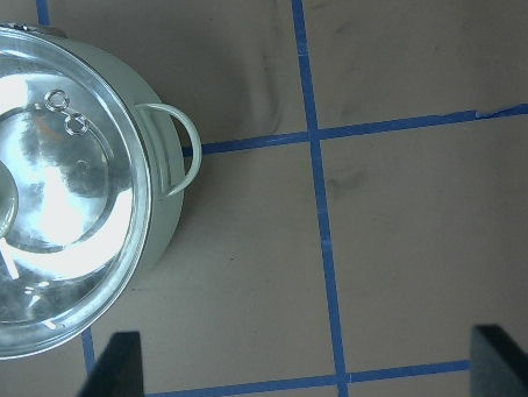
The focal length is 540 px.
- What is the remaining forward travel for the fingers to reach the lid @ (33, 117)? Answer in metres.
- The lid @ (33, 117): 0.275 metres.
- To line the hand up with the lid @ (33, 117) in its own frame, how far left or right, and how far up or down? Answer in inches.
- It's 7.7 inches to the left and 2.0 inches up in the gripper's frame.
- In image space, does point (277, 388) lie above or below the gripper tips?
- Point (277, 388) appears below the gripper tips in the shot.
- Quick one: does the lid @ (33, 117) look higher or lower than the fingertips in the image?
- The lid @ (33, 117) is higher in the image.
